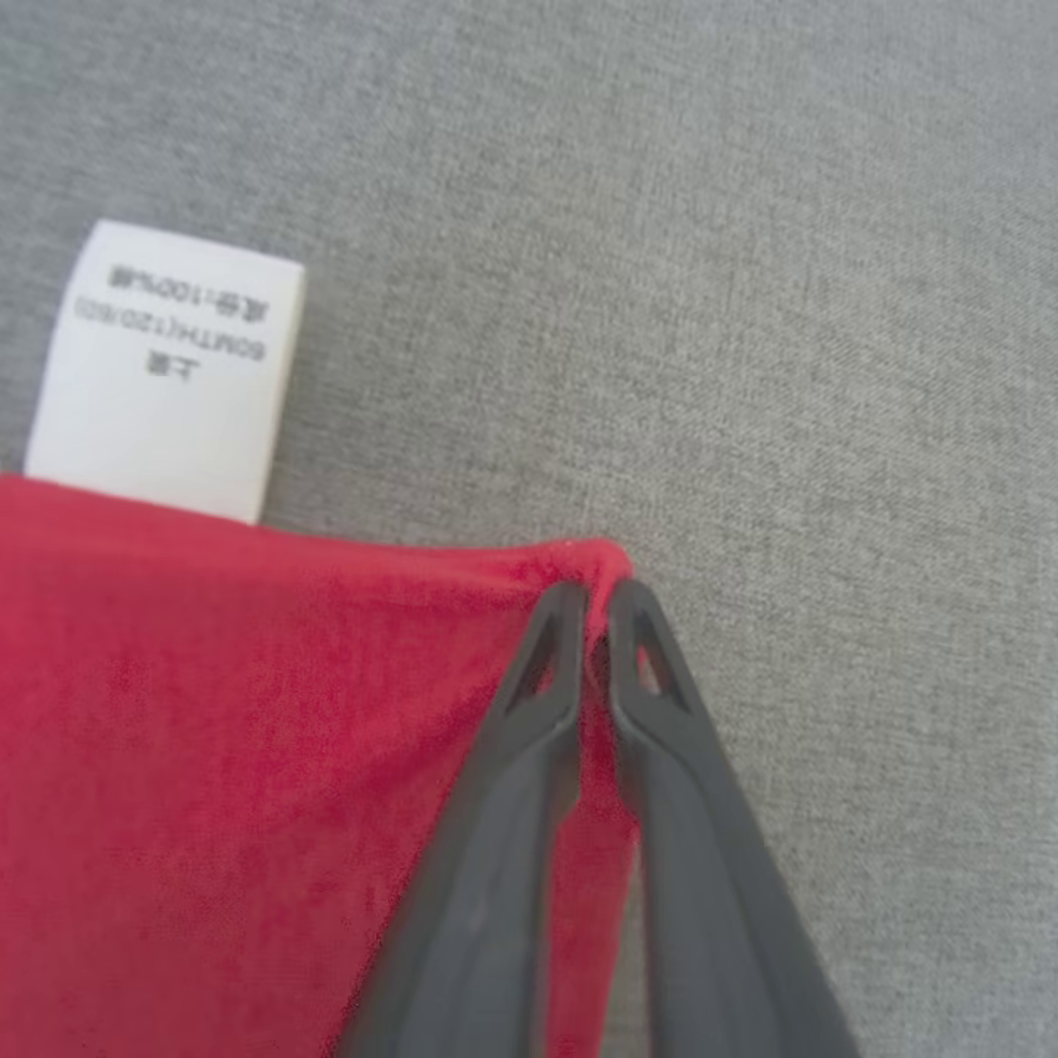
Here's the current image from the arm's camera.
Need depth of the grey cushion near x=894, y=303 from the camera. Give it in m.
0.131 m
Quick one: is the white care tag near x=182, y=306 under 0.05 m wide? (Y/N)
Y
